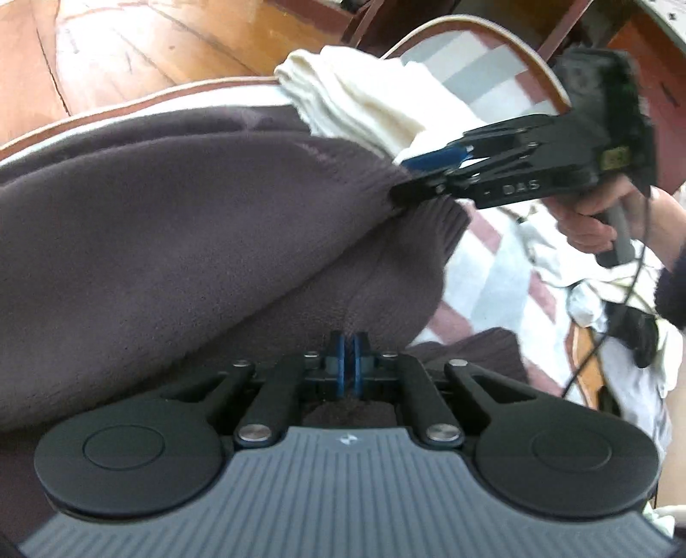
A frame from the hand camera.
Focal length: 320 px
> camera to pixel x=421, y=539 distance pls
0.037 m
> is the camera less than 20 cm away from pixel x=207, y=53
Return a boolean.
false
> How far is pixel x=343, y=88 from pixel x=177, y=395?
0.358 m
